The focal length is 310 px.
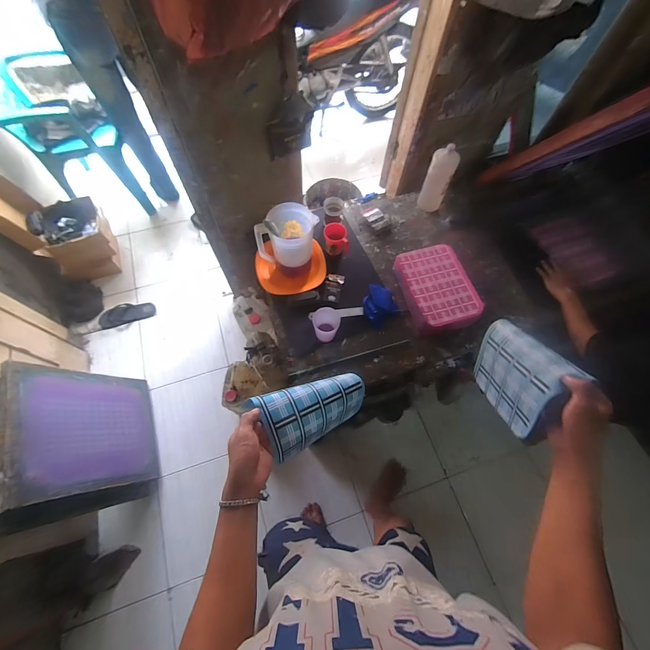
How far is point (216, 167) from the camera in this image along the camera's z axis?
98.4cm

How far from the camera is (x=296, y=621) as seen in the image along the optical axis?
0.261 meters

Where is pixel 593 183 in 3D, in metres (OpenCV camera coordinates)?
(1.241, -0.652, 1.454)

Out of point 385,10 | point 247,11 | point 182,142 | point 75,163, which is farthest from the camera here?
point 385,10

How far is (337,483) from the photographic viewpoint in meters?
1.439

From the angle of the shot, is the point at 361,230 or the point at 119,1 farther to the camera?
the point at 361,230

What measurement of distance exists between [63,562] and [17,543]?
0.847 feet

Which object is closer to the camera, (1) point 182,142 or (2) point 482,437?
(1) point 182,142

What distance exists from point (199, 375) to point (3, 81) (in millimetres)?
1814

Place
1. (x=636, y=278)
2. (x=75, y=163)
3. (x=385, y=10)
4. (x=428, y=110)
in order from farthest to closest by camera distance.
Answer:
(x=385, y=10) > (x=75, y=163) > (x=636, y=278) > (x=428, y=110)

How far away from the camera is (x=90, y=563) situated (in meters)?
1.311

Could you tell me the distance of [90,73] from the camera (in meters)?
1.514

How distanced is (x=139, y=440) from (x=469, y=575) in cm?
157.6

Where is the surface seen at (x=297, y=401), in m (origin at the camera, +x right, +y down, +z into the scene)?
(-0.047, 0.131, 0.541)

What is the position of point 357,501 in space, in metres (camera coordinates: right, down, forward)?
(0.146, 0.790, 1.407)

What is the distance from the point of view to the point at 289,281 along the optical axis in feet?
3.550

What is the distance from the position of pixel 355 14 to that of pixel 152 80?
202.8cm

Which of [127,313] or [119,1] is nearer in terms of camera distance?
[119,1]

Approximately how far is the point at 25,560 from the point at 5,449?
15.36 inches

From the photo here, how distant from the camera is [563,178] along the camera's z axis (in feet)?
5.051

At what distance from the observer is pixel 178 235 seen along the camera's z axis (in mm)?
2138

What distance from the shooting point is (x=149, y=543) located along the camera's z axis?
4.633 feet

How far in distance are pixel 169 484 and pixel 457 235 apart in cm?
169.0
